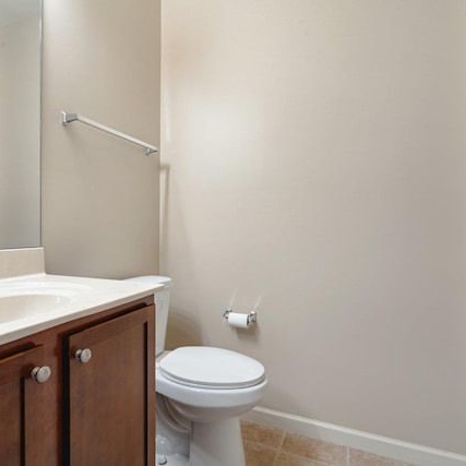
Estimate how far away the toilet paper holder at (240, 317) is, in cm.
168.2
